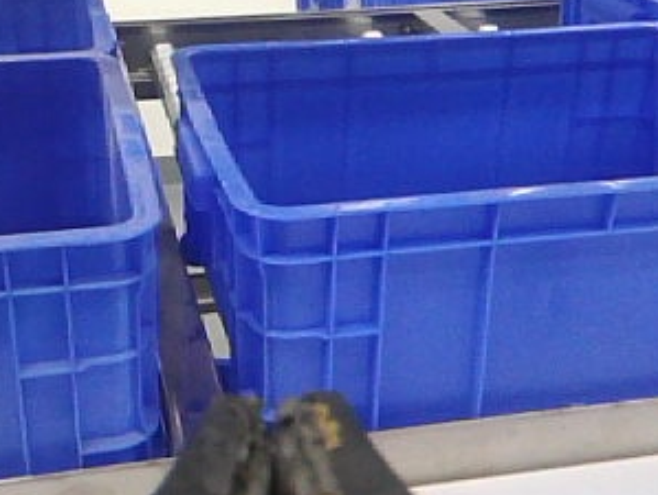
> Quick one: depth of the point at 461,113 in cm?
The z-distance from the camera to the point at 461,113 is 91.0 cm.
> Under 31 cm from the camera, the point at 240,267?
No.
> Identify whichever of the point at 183,80 and the point at 410,322 lies farther from the camera.
Of the two, the point at 183,80 and the point at 410,322, the farther is the point at 183,80.
